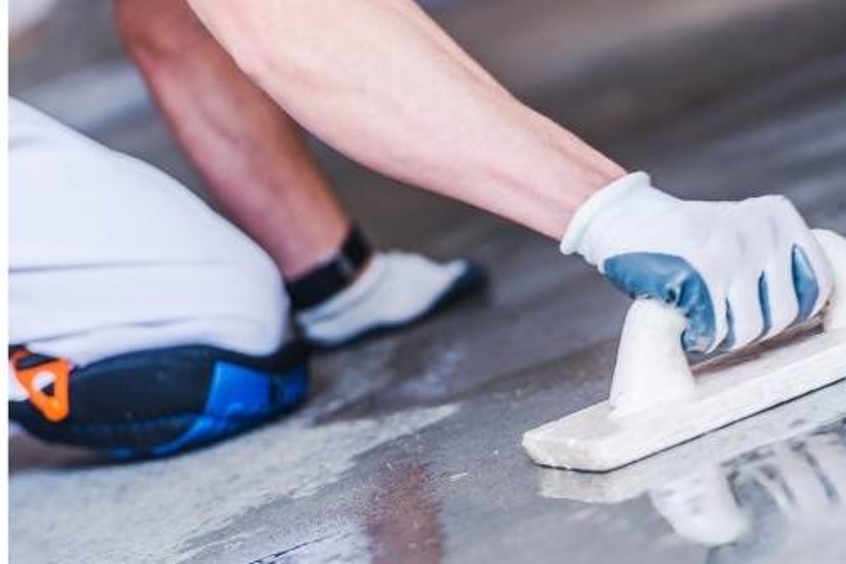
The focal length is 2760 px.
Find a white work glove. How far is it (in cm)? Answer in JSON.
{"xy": [705, 260], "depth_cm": 145.8}
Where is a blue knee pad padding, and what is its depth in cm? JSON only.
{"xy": [171, 399], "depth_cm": 182.0}
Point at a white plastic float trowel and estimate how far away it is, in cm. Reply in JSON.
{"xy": [755, 368], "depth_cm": 148.1}
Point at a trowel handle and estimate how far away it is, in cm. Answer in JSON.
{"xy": [666, 325], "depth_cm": 146.7}
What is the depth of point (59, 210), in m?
1.871
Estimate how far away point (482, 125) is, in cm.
152.4
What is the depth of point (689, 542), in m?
1.270
